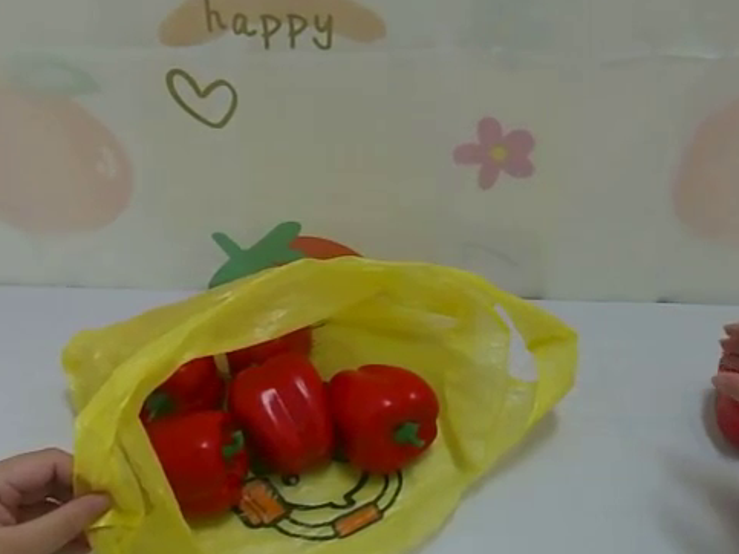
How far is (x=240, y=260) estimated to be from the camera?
730 mm

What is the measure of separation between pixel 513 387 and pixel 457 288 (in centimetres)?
9.5

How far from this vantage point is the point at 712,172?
2.125ft

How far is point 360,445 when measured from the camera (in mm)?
556

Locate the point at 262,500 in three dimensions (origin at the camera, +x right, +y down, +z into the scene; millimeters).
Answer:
(-74, 173, 556)

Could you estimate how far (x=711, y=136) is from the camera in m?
0.623

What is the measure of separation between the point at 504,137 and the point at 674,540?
14.39 inches

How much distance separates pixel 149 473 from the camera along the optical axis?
0.472 m

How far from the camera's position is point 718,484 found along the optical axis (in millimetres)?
556

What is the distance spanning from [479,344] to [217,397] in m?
0.201

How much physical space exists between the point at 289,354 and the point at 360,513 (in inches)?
5.48

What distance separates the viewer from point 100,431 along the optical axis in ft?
1.467

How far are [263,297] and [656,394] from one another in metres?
0.341

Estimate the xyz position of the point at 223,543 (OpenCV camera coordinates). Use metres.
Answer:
(-0.095, 0.195, 0.528)

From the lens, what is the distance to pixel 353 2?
0.564m

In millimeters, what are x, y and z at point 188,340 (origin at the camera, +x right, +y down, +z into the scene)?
(-110, 44, 498)

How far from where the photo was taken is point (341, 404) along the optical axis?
0.560 meters

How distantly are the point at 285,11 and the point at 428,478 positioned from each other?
38.6cm
